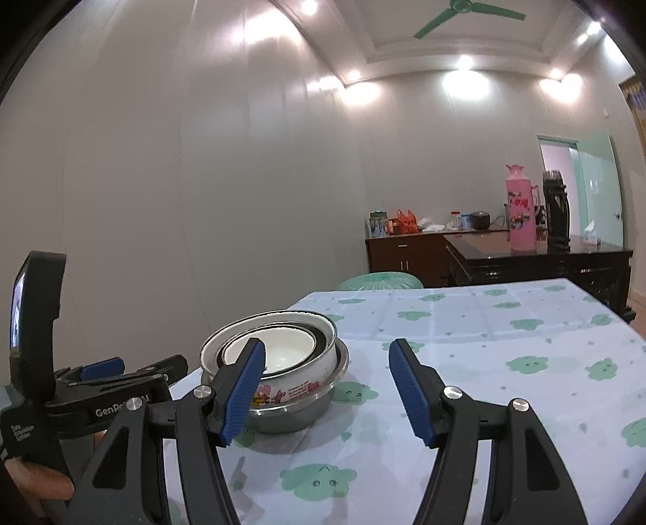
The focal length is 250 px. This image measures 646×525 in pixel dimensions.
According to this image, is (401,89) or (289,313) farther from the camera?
(401,89)

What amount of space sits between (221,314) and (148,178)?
48.9 cm

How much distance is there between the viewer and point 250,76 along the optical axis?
2.910 ft

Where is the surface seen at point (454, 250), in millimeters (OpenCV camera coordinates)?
(649, -137, 1122)

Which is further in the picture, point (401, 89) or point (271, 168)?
point (401, 89)

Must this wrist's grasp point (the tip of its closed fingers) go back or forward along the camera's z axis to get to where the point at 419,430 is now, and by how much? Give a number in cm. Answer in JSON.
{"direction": "back", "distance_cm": 5.8}

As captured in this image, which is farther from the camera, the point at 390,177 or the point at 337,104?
the point at 390,177

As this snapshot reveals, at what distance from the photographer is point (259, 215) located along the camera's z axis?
0.994 m

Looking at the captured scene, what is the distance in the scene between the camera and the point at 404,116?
2.539 meters

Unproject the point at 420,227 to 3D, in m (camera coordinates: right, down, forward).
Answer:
(1.121, -0.593, 2.739)

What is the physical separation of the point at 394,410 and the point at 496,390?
12.6 cm

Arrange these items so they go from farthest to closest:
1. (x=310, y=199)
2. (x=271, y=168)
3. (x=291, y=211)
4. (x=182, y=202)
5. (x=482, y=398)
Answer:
(x=310, y=199), (x=291, y=211), (x=271, y=168), (x=182, y=202), (x=482, y=398)

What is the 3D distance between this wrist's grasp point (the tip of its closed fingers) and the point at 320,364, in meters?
0.102

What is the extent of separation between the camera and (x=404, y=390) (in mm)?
92

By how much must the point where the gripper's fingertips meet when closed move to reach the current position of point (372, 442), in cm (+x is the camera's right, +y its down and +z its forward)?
(4.4, 12.2, 7.0)

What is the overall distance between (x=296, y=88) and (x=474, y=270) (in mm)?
1589

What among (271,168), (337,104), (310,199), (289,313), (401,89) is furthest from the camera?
(401,89)

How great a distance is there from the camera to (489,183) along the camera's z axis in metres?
2.354

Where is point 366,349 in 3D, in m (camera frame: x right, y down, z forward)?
(0.066, 0.114, 0.384)

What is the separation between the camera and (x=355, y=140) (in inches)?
111.27

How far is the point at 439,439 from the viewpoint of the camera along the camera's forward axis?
6.1 centimetres

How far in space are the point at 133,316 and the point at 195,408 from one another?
59.3 cm

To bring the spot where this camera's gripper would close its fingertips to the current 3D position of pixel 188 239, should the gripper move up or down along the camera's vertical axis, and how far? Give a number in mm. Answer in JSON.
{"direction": "up", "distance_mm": 153}

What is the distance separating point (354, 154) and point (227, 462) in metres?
3.019

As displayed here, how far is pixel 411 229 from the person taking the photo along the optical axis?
8.877ft

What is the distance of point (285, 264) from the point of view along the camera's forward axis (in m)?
1.166

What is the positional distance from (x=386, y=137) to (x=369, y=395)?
316.4 centimetres
